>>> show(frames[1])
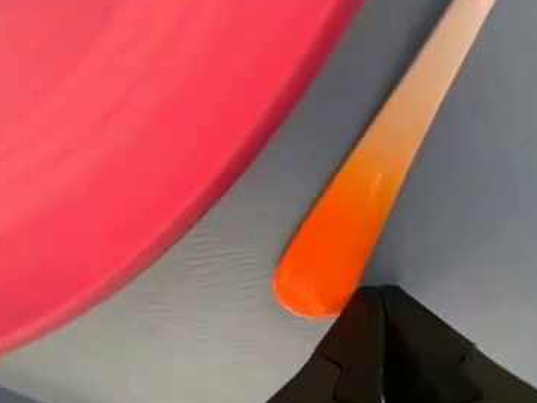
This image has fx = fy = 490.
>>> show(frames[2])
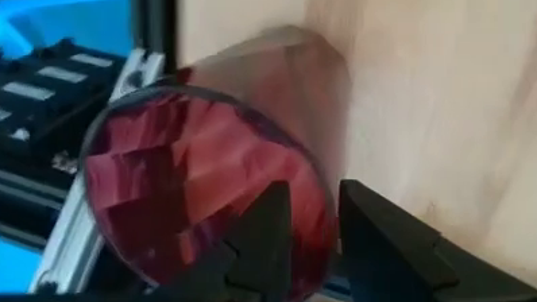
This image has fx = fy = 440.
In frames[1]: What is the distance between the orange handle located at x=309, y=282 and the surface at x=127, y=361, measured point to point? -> 2.2 in
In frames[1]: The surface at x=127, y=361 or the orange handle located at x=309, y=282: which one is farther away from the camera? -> the surface at x=127, y=361
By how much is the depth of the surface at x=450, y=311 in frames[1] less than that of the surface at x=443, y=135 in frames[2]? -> 4.6 in
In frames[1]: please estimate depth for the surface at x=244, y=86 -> 3.7 in
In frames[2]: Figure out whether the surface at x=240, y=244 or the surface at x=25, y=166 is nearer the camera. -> the surface at x=240, y=244
